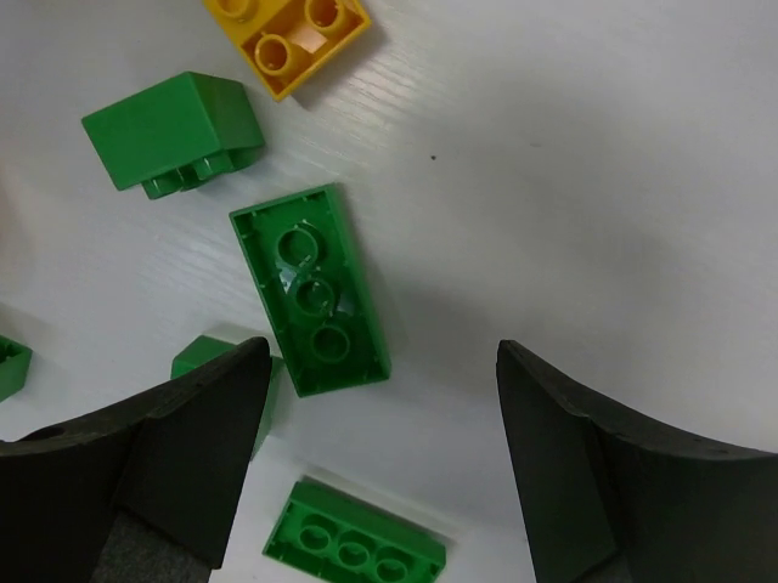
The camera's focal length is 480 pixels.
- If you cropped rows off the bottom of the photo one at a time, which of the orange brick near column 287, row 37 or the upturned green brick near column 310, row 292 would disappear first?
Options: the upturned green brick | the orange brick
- the upturned green brick
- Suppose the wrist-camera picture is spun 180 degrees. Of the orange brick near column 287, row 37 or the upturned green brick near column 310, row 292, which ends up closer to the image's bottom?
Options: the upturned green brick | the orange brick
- the orange brick
